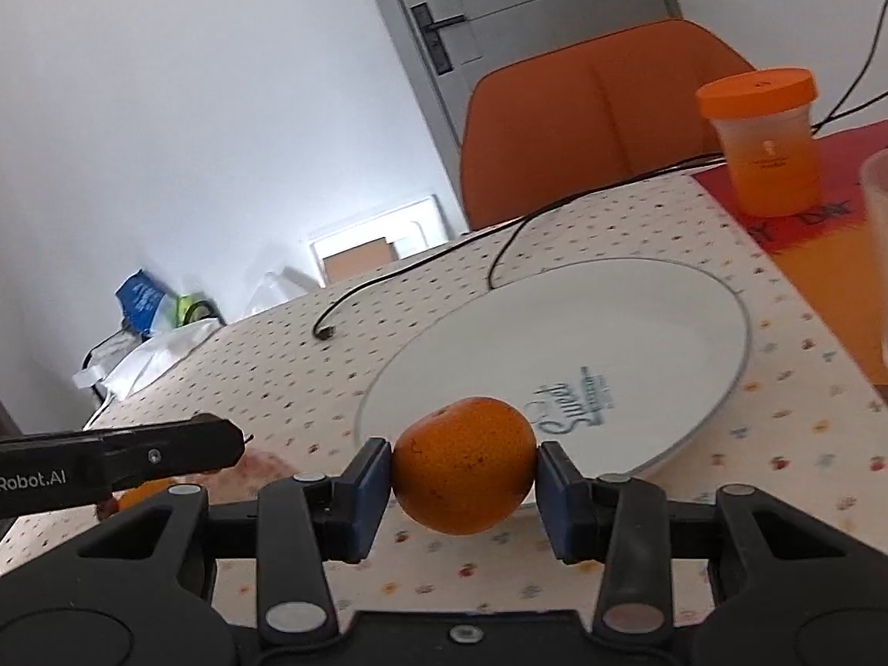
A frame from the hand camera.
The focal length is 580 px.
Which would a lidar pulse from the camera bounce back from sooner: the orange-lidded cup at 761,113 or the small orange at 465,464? The small orange
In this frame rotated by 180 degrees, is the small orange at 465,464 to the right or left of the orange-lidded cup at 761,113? Right
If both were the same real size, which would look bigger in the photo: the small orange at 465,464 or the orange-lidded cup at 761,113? The small orange
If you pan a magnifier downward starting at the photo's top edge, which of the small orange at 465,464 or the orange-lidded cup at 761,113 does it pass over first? The orange-lidded cup
